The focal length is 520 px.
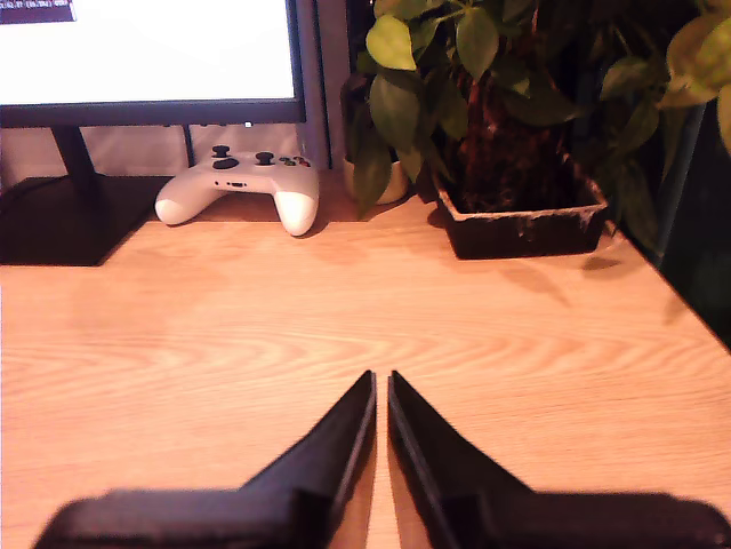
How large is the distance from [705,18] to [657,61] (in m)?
0.04

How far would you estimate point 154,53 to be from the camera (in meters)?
0.39

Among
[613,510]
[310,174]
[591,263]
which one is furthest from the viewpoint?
[310,174]

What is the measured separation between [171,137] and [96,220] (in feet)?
0.47

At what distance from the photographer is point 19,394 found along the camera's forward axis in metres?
0.32

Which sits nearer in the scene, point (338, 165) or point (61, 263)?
point (61, 263)

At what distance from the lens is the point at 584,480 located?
254 mm

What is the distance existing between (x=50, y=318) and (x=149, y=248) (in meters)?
0.11

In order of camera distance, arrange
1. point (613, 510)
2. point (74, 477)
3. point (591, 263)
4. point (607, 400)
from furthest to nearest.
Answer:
point (591, 263)
point (607, 400)
point (74, 477)
point (613, 510)

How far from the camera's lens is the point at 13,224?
50.5 cm

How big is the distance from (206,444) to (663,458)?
0.775 ft

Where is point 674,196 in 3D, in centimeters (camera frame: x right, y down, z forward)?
(30.6, -7.9, 52.9)

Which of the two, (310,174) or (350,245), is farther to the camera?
(310,174)

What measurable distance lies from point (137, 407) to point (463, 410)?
0.19 metres

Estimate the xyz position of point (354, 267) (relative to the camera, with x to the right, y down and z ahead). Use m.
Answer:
(-0.015, -0.006, 0.429)

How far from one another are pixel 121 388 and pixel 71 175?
0.34m

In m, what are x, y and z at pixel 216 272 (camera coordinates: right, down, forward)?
(-0.129, -0.001, 0.429)

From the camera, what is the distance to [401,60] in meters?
0.37

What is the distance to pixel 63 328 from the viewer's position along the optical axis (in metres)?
0.37

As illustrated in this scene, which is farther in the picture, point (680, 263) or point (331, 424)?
point (680, 263)

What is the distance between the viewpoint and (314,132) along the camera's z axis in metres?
0.60

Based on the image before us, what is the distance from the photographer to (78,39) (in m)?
0.39

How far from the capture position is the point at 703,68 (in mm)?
321
